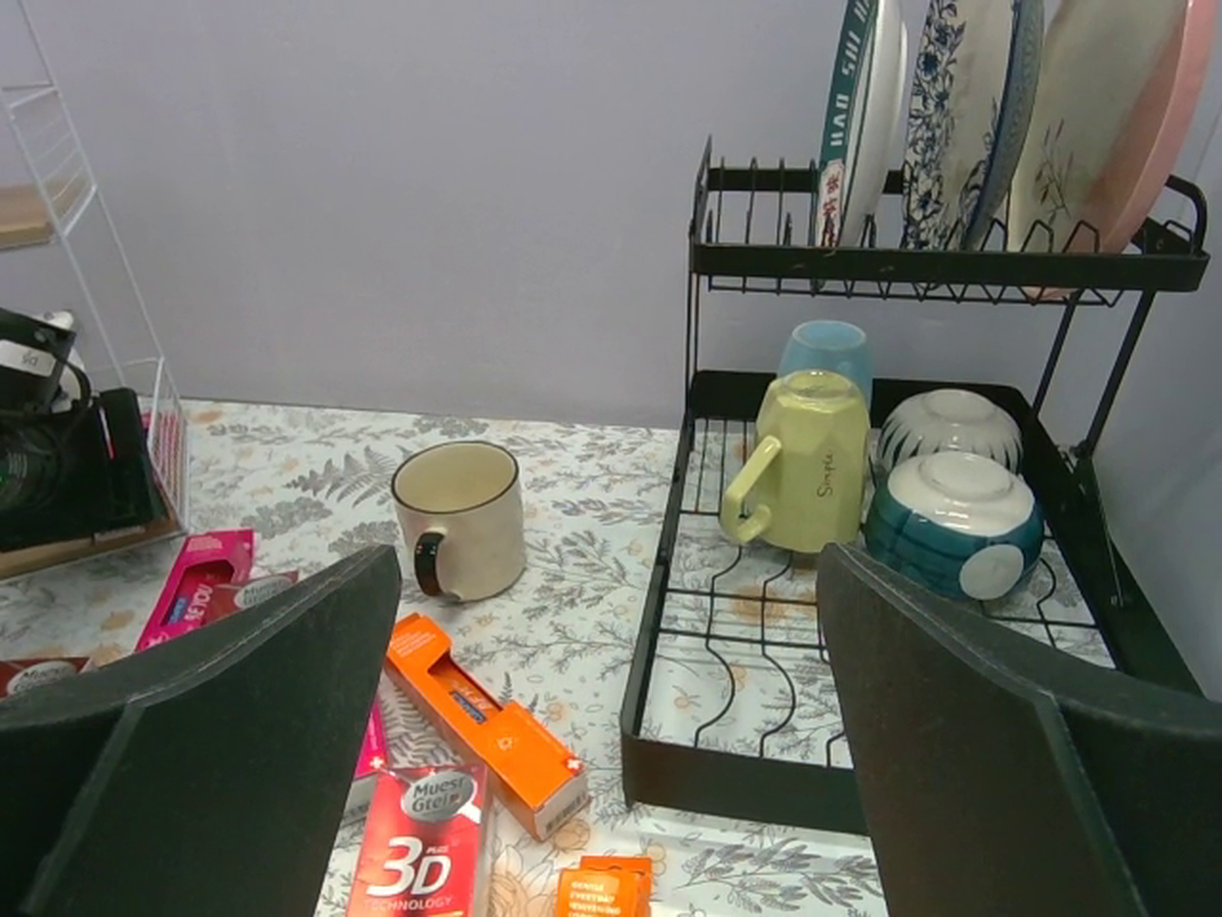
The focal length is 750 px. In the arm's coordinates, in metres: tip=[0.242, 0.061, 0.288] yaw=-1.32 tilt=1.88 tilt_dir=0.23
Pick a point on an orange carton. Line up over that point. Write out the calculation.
Orange carton: pixel (608, 887)
Where the gripper would land: below the image
Gap right in the image ~ -0.012 m
Gap up in the image ~ 0.070 m
Image right, in the arm's axes = (cos(yaw), sin(yaw)) = (cos(-1.32), sin(-1.32)) = (0.248, -0.969)
Image up, in the arm's axes = (-sin(yaw), cos(yaw)) = (0.969, 0.248)
Move = gap right * image right + gap up * image up = -0.012 * (0.248, -0.969) + 0.070 * (0.969, 0.248) = (0.065, 0.029) m
New position = tip + move = (0.242, 0.061) + (0.065, 0.029) = (0.307, 0.090) m
Length of the move = sqrt(0.065**2 + 0.029**2) = 0.071 m
Lined up before the move (within 0.02 m)? 0.071 >= 0.02, so no
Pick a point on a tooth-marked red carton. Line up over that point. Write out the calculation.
Tooth-marked red carton: pixel (426, 851)
Where the gripper would land: below the image
Gap right in the image ~ -0.096 m
Gap up in the image ~ 0.081 m
Image right, in the arm's axes = (cos(yaw), sin(yaw)) = (cos(-1.32), sin(-1.32)) = (0.248, -0.969)
Image up, in the arm's axes = (-sin(yaw), cos(yaw)) = (0.969, 0.248)
Move = gap right * image right + gap up * image up = -0.096 * (0.248, -0.969) + 0.081 * (0.969, 0.248) = (0.055, 0.113) m
New position = tip + move = (0.242, 0.061) + (0.055, 0.113) = (0.297, 0.174) m
Length of the move = sqrt(0.055**2 + 0.113**2) = 0.126 m
Lined up before the move (within 0.02 m)? 0.126 >= 0.02, so no
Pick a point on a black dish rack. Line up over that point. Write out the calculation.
Black dish rack: pixel (701, 616)
Where the gripper would land: below the image
Gap right in the image ~ 0.051 m
Gap up in the image ~ 0.263 m
Image right, in the arm's axes = (cos(yaw), sin(yaw)) = (cos(-1.32), sin(-1.32)) = (0.248, -0.969)
Image up, in the arm's axes = (-sin(yaw), cos(yaw)) = (0.969, 0.248)
Move = gap right * image right + gap up * image up = 0.051 * (0.248, -0.969) + 0.263 * (0.969, 0.248) = (0.267, 0.016) m
New position = tip + move = (0.242, 0.061) + (0.267, 0.016) = (0.509, 0.077) m
Length of the move = sqrt(0.267**2 + 0.016**2) = 0.267 m
Lined up before the move (within 0.02 m)? 0.267 >= 0.02, so no
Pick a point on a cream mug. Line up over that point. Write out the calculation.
Cream mug: pixel (455, 491)
Where the gripper would land: below the image
Gap right in the image ~ -0.123 m
Gap up in the image ~ 0.340 m
Image right, in the arm's axes = (cos(yaw), sin(yaw)) = (cos(-1.32), sin(-1.32)) = (0.248, -0.969)
Image up, in the arm's axes = (-sin(yaw), cos(yaw)) = (0.969, 0.248)
Move = gap right * image right + gap up * image up = -0.123 * (0.248, -0.969) + 0.340 * (0.969, 0.248) = (0.299, 0.204) m
New position = tip + move = (0.242, 0.061) + (0.299, 0.204) = (0.541, 0.265) m
Length of the move = sqrt(0.299**2 + 0.204**2) = 0.362 m
Lined up before the move (within 0.02 m)? 0.362 >= 0.02, so no
